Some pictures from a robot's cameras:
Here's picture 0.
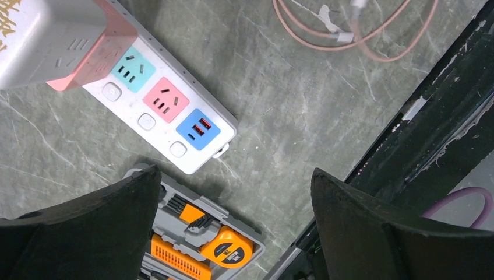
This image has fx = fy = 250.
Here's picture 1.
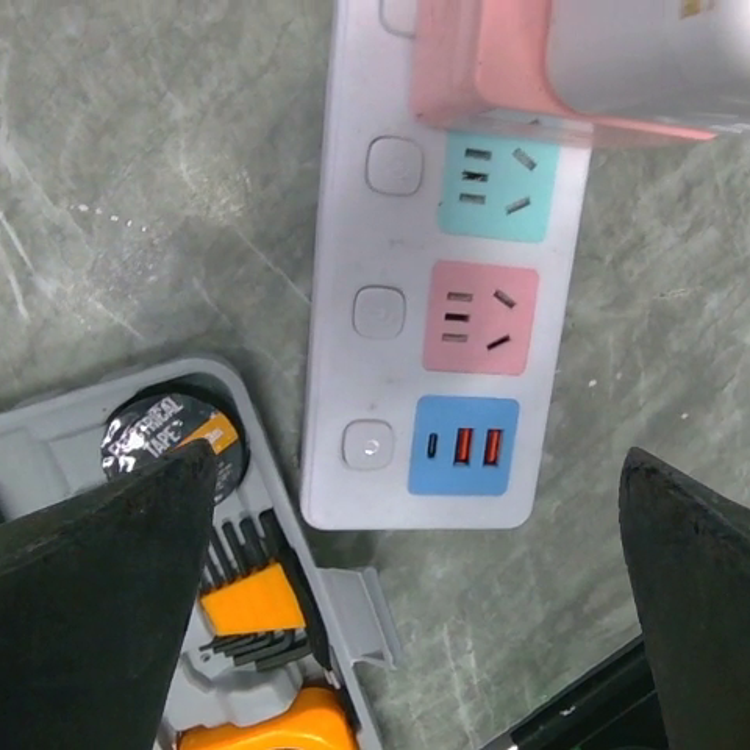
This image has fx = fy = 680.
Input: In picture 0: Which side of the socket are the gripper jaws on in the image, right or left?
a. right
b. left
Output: a.
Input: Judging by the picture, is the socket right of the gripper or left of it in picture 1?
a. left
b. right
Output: b.
